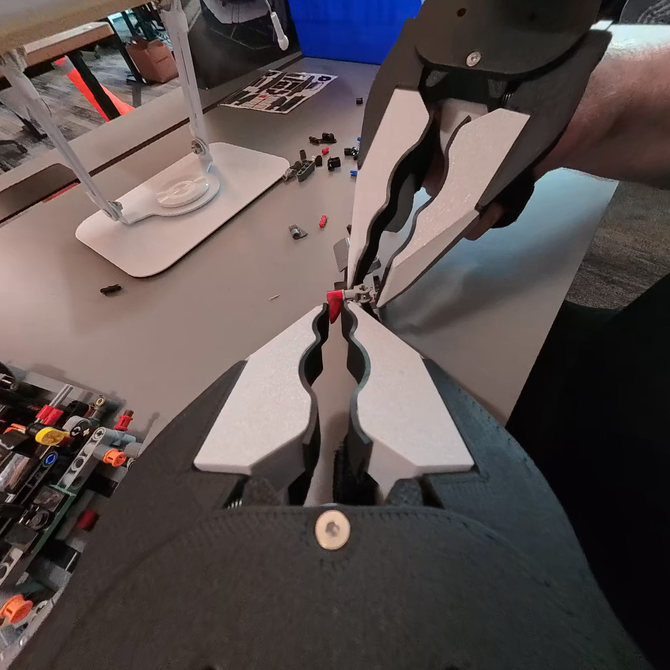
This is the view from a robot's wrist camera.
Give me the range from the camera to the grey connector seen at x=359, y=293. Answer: Roughly 154mm
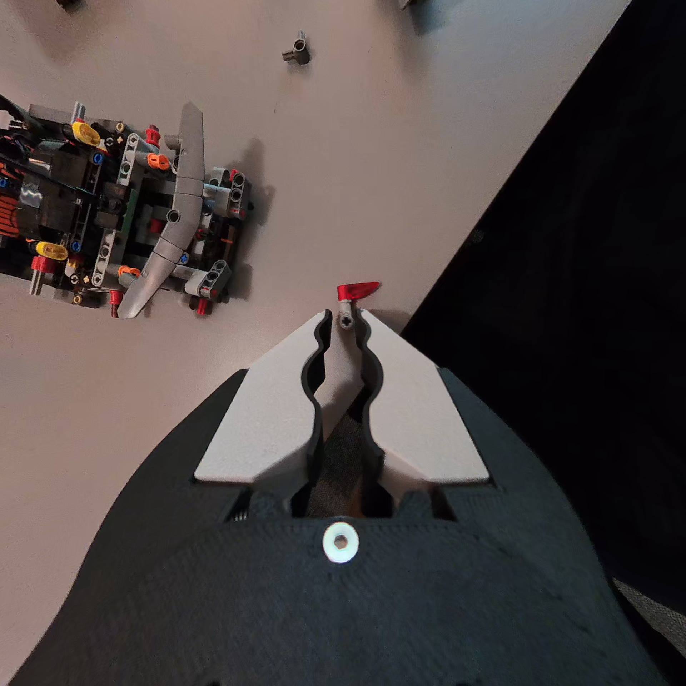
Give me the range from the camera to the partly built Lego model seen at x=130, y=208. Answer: Roughly 157mm
